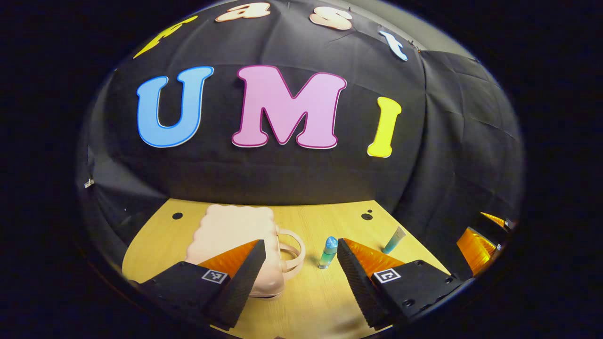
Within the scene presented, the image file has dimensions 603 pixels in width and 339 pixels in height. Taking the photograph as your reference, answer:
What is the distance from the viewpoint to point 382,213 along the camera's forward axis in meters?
0.683

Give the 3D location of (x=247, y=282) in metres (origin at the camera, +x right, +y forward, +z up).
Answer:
(-0.042, 0.077, -0.091)

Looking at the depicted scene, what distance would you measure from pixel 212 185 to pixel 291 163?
0.348 metres

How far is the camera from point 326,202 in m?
0.728

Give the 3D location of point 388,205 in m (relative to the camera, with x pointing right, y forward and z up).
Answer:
(0.533, 0.843, -0.236)

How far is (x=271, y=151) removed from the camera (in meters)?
0.506

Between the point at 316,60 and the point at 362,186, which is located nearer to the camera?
the point at 316,60

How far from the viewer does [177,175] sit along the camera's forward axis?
0.477 m

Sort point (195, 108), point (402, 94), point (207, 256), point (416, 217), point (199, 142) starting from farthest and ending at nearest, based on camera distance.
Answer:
point (416, 217)
point (402, 94)
point (199, 142)
point (195, 108)
point (207, 256)

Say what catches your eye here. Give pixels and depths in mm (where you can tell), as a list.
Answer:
- teal tube (393, 240): 397 mm
- small pale pink suitcase (235, 235): 311 mm
- wooden table (310, 301)
- small blue-capped bottle (328, 253): 324 mm

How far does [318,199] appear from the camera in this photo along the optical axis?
2.316ft

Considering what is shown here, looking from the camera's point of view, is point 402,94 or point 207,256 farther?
point 402,94

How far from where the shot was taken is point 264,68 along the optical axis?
0.351 meters

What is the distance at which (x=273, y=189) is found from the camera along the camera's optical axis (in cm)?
61.7

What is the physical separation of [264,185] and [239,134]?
0.821 feet

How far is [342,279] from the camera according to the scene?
0.334 m

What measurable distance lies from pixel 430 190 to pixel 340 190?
54.3 cm

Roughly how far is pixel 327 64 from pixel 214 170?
0.590m
